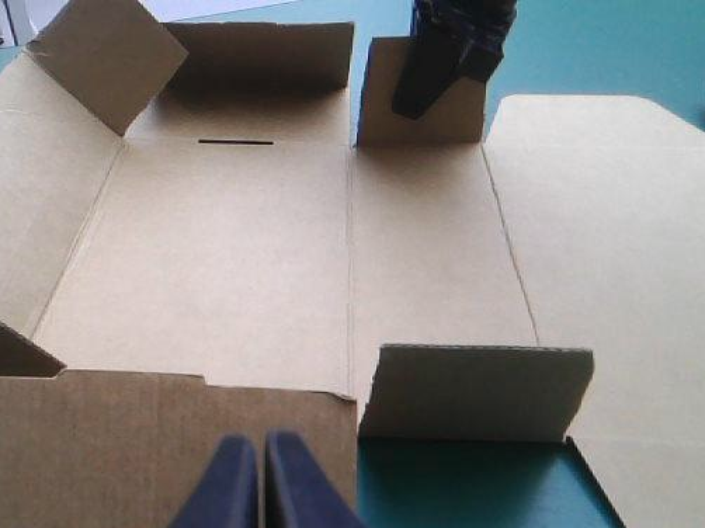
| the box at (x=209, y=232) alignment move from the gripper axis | left 0.03 m and down 0.04 m |
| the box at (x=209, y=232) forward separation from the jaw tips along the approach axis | 0.33 m |
